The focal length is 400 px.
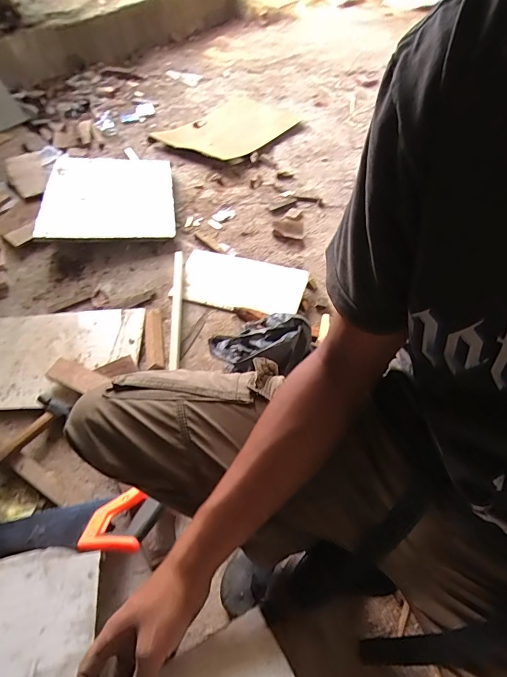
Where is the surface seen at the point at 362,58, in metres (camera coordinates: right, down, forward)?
(0.607, -1.557, 2.223)

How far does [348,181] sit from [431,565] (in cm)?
134.0

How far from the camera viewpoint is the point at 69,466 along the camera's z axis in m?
0.770

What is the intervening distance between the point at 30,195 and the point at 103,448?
1.139 meters

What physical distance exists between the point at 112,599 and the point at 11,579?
0.490 ft

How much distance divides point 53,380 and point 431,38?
2.800ft

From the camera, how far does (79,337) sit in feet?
3.106

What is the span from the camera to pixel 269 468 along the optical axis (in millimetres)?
395

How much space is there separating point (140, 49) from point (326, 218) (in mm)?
1569

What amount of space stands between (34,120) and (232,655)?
1941 millimetres

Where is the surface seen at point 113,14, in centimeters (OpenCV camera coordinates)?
(-75.4, -174.7, 216.1)

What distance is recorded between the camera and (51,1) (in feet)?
6.229

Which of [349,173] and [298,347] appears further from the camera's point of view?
[349,173]

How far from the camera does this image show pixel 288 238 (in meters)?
1.231

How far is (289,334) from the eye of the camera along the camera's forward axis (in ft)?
2.591

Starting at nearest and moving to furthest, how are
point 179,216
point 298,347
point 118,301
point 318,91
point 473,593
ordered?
point 473,593, point 298,347, point 118,301, point 179,216, point 318,91

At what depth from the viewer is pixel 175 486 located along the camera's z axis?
0.473 metres

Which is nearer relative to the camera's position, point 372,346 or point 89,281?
point 372,346

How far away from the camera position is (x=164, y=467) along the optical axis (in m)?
0.464

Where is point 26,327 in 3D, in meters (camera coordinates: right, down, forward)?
(-0.544, -0.025, 0.958)

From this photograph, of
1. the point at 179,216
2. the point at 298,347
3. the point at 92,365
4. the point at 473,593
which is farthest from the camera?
the point at 179,216

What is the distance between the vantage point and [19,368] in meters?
0.885

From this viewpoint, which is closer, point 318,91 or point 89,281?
point 89,281
